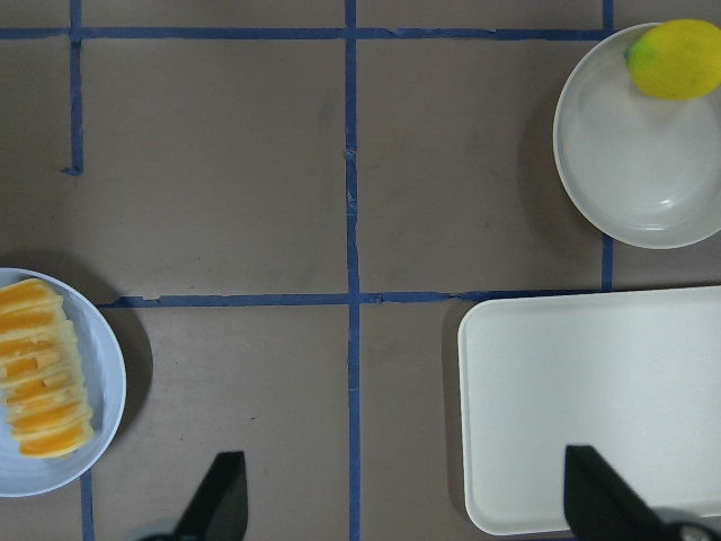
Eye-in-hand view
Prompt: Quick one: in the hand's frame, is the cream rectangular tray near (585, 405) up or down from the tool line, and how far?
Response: Down by 9.8 centimeters.

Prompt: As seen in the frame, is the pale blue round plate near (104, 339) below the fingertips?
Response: No.

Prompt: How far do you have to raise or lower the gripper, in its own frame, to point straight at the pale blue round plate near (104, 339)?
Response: Down by 3.2 centimeters.

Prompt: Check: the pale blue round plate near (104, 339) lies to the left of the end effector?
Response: Yes.

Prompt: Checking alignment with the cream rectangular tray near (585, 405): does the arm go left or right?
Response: Right.

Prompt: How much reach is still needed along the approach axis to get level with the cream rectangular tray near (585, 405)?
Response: 31.6 centimeters.

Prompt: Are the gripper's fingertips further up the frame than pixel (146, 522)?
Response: Yes.

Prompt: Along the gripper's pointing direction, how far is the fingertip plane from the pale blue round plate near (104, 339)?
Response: 29.2 centimeters.

